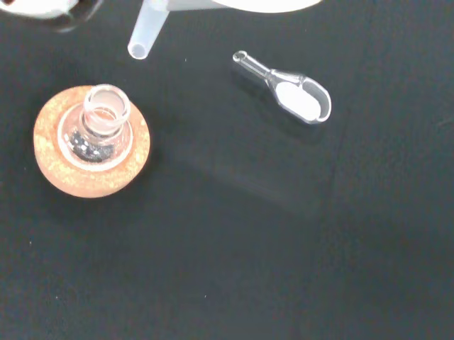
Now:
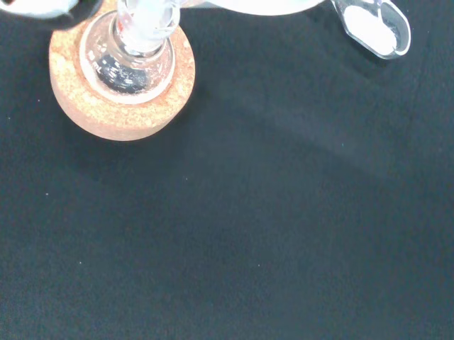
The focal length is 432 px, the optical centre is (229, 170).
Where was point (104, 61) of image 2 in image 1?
[76, 141]
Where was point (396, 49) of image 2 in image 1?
[319, 116]
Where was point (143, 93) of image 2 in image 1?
[108, 161]
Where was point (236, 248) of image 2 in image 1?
[186, 283]
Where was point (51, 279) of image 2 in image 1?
[32, 311]
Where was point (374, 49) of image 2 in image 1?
[302, 116]
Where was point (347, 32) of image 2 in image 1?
[279, 103]
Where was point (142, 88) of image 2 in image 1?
[108, 157]
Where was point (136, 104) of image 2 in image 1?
[102, 171]
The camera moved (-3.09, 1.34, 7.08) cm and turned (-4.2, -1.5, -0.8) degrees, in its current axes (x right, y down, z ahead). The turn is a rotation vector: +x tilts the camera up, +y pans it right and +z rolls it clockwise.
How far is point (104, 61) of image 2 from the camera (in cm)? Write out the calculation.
Same point in image 1: (76, 141)
Lens distortion: small
With the camera's turn undone = (76, 141) rotated by (4.2, 1.5, 0.8) degrees = (88, 107)
Shift in y = 107 - 61 = 46 px
Pixels from centre = 107 - 170 = -63 px
Depth = (focal length × move down - pixels from centre × move ahead) / shift = (432 × 1.34 - (-63) × 7.08) / 46 = (578.88 - (-446.04)) / 46 = 1024.92 / 46 = 22.3 cm
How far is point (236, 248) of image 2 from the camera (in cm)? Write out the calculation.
Same point in image 1: (186, 283)
Lens distortion: small
With the camera's turn undone = (186, 283) rotated by (4.2, 1.5, 0.8) degrees = (197, 249)
Shift in x = 197 - 236 = -39 px
Pixels from centre = 197 - 229 = -32 px
Depth = (focal length × move right - pixels from centre × move ahead) / shift = (432 × (-3.09) - (-32) × 7.08) / (-39) = (-1334.88 - (-226.56)) / (-39) = -1108.32 / (-39) = 28.4 cm
